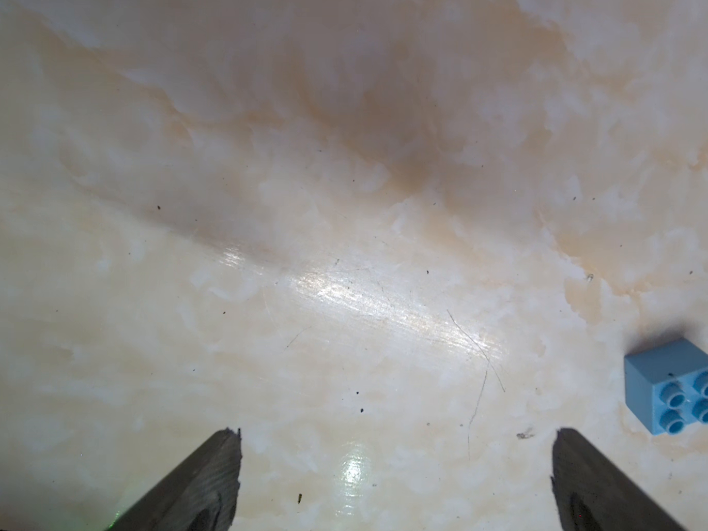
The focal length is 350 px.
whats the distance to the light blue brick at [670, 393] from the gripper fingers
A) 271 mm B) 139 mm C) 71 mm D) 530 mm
B
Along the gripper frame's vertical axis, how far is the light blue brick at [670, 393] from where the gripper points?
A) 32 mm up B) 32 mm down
B
